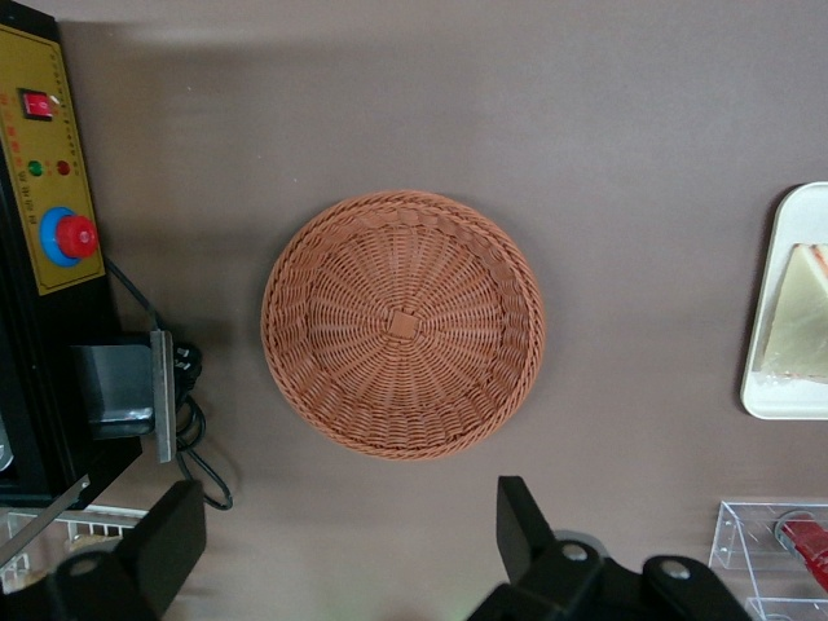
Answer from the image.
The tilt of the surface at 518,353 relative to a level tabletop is 61 degrees.
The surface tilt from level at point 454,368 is 5 degrees.
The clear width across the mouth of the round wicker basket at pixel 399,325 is 0.27 m.
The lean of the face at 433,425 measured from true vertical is 39 degrees.
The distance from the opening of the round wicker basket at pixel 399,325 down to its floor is 0.05 m.
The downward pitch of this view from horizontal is 73 degrees.
